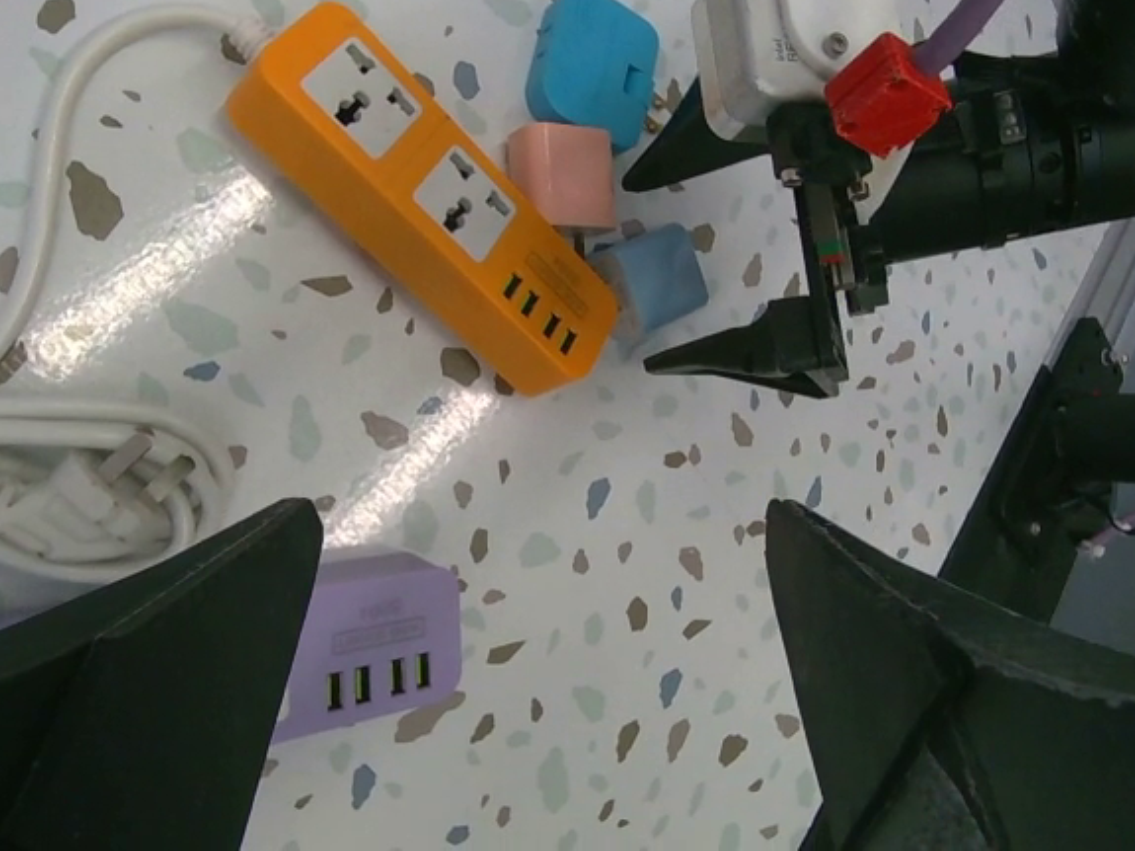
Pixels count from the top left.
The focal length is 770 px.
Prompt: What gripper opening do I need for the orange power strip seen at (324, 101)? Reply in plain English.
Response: Measured across, the orange power strip seen at (324, 101) comes to 56 mm.

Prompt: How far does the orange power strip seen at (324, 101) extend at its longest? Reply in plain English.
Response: Judging from the image, the orange power strip seen at (324, 101) is about 157 mm long.

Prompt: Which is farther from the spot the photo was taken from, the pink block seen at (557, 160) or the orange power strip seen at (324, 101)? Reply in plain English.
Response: Looking at the pink block seen at (557, 160) and the orange power strip seen at (324, 101), the one further back is the pink block.

